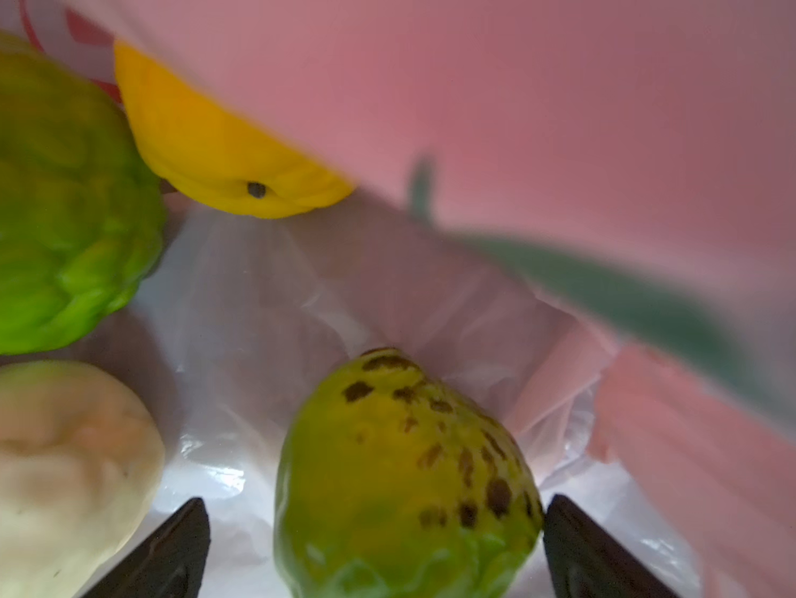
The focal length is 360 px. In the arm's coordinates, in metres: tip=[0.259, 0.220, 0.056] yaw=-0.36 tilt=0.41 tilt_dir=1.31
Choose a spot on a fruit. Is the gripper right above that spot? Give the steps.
Fruit: at (408, 509)
Spot straight below the gripper: (368, 517)
Gap right in the picture ≈ 0.009 m
Gap up in the picture ≈ 0.012 m
Picture right, in the arm's axes = (cos(yaw), sin(yaw)) = (cos(-0.36), sin(-0.36)) = (0.936, -0.352)
Picture up, in the arm's axes = (-sin(yaw), cos(yaw)) = (0.352, 0.936)
Move = gap right × picture right + gap up × picture up = 0.009 × (0.936, -0.352) + 0.012 × (0.352, 0.936) = (0.013, 0.008) m
Goal = tip + move = (0.259, 0.220) + (0.013, 0.008) = (0.272, 0.228) m
Length of the move = √(0.013² + 0.008²) = 0.015 m
Lined up (within 0.02 m)? 0.015 < 0.02, so yes
